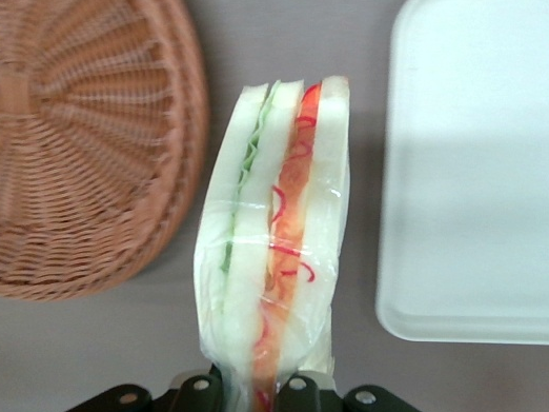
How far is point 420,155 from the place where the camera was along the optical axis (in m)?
0.29

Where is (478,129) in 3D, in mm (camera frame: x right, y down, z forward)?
(144, -54, 283)

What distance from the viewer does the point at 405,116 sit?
0.29 meters

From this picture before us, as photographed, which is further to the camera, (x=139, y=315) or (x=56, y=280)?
(x=139, y=315)

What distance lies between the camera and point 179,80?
0.25 meters

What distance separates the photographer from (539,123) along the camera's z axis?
277 millimetres

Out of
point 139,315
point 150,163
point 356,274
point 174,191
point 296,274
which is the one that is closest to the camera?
point 296,274

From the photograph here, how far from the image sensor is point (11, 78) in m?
0.30

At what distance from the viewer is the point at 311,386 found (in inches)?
4.40

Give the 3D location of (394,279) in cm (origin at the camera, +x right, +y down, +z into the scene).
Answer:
(9.8, 6.0, 32.7)

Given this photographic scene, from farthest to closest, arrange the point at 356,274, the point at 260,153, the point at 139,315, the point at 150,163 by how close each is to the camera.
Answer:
the point at 139,315 > the point at 356,274 > the point at 150,163 > the point at 260,153

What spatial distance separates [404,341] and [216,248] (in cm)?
27.2

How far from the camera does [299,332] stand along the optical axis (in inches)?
4.97

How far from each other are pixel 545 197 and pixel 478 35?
128 mm

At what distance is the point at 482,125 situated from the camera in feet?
0.93

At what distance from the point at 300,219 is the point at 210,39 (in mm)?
201

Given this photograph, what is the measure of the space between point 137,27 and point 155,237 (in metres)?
0.14

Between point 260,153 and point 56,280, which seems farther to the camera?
point 56,280

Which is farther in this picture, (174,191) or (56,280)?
(56,280)

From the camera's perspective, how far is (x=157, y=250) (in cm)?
28.7

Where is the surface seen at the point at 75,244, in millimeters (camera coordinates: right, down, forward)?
(-157, 31, 327)

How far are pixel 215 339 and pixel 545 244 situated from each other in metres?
0.29

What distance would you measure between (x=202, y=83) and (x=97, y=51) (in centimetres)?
9.4
